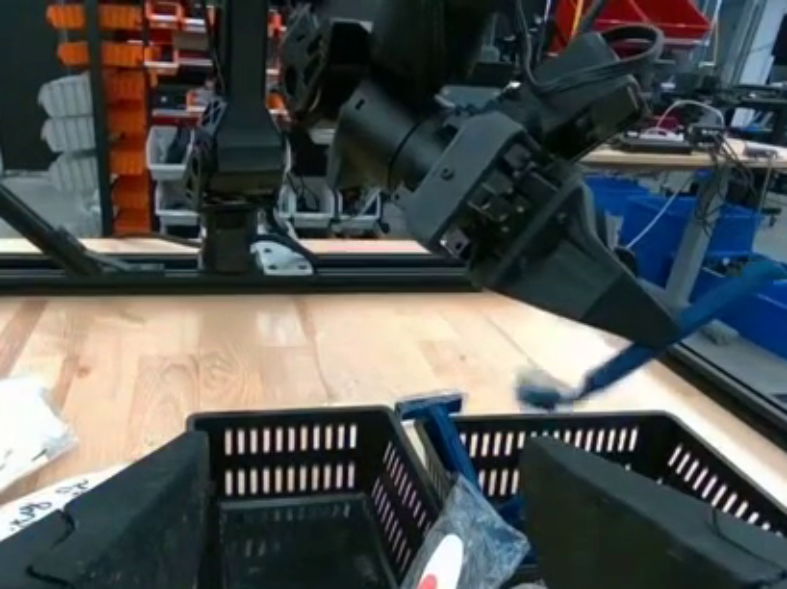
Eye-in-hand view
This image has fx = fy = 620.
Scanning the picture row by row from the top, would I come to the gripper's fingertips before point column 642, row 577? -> yep
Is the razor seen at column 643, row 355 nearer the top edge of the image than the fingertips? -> yep
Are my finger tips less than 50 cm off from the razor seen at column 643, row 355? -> yep
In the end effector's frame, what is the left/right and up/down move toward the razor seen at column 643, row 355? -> 13.8 cm to the right; 4.2 cm down
